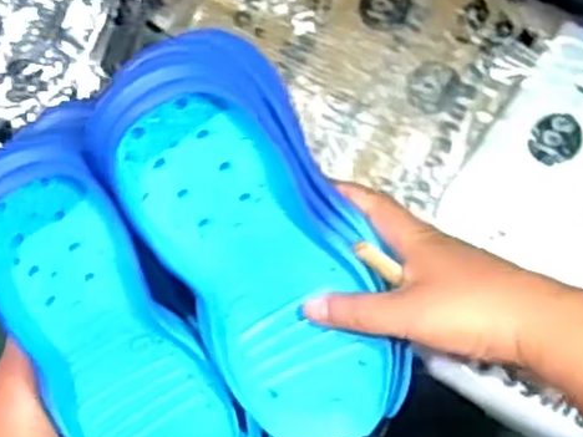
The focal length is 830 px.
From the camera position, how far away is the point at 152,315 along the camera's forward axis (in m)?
0.468

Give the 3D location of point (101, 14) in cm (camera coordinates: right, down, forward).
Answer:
(-13.3, -14.4, 57.8)

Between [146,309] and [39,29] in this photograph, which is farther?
[39,29]

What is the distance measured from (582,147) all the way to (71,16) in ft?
1.142

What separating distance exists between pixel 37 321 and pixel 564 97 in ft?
1.232

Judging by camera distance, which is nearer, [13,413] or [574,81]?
[13,413]

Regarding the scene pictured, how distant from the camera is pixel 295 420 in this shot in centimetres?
51.9

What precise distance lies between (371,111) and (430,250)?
0.497 ft

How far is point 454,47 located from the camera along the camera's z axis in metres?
0.609

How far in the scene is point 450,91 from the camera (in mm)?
610

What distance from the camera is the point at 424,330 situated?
45.6 cm

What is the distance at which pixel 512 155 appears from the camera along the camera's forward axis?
24.07 inches

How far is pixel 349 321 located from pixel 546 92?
0.232 meters

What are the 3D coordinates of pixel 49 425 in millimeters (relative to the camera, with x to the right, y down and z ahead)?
(-140, 122, 466)

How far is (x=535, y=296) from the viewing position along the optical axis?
43.6cm

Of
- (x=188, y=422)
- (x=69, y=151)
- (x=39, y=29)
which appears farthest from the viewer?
(x=39, y=29)

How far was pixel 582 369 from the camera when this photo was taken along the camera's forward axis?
41.1 cm

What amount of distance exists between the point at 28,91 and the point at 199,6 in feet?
0.441

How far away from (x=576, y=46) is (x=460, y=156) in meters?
0.096

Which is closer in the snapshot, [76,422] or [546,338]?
[546,338]

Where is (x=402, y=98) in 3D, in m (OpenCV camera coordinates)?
(0.069, -0.079, 0.608)

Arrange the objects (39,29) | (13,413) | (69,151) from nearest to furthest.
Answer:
(69,151) < (13,413) < (39,29)

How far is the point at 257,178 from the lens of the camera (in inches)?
17.09
